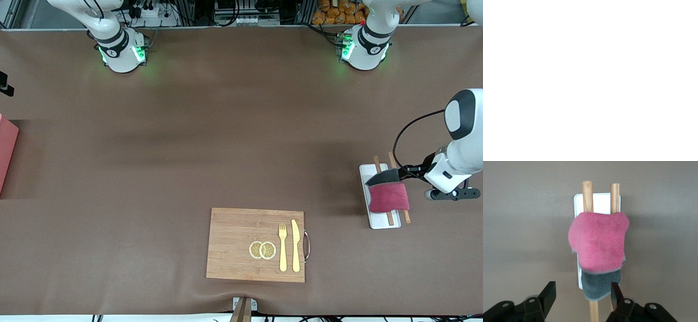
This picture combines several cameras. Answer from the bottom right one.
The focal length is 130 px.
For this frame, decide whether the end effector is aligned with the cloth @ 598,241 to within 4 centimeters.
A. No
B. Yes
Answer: A
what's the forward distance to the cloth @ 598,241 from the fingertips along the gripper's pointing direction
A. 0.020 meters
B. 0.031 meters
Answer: B
